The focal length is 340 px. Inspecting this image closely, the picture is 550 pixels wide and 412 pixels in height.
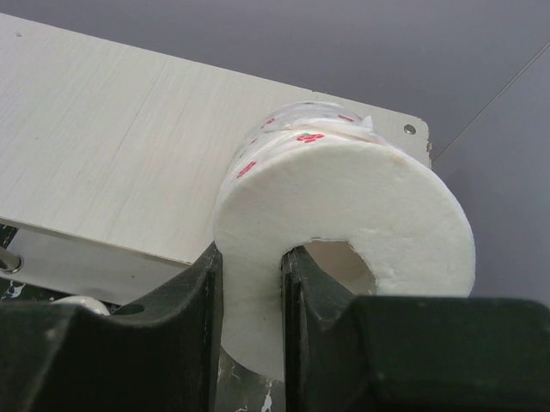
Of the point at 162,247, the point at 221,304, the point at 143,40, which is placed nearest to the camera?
the point at 221,304

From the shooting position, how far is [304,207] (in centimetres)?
11.3

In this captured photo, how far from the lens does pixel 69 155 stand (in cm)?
26.5

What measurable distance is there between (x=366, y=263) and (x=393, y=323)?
93 millimetres

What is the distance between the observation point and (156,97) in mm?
305

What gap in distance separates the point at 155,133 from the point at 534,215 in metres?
0.33

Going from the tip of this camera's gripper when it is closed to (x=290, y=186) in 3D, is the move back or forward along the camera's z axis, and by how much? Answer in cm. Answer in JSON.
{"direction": "back", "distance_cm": 4.0}

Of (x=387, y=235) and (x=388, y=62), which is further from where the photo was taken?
(x=388, y=62)

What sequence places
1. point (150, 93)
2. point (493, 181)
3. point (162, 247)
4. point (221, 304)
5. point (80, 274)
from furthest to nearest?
point (80, 274)
point (493, 181)
point (150, 93)
point (162, 247)
point (221, 304)

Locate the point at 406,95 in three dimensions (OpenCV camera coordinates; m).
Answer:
(0.154, -0.133, 0.394)

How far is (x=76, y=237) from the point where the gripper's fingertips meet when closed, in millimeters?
159

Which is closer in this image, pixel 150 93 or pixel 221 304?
pixel 221 304

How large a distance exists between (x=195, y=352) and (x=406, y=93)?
15.70 inches

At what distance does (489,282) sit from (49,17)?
0.54 metres

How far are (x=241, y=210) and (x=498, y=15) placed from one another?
0.34 metres

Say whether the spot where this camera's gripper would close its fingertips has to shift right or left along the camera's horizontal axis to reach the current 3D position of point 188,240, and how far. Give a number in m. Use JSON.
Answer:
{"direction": "left", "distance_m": 0.055}

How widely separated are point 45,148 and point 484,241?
40.8cm

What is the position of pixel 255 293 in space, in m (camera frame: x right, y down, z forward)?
(-0.008, 0.032, 0.129)

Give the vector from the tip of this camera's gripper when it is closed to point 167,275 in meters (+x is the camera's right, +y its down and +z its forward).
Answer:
(-0.157, 0.085, 0.363)

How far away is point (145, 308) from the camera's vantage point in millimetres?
73

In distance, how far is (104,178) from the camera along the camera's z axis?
0.26m

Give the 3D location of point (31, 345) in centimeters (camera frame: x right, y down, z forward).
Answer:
(-2.2, 1.3, 3.1)

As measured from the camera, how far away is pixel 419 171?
0.353 feet

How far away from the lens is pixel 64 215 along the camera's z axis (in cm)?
24.2

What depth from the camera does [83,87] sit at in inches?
11.78

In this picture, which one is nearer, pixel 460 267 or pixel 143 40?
pixel 460 267

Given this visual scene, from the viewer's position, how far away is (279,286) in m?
0.13
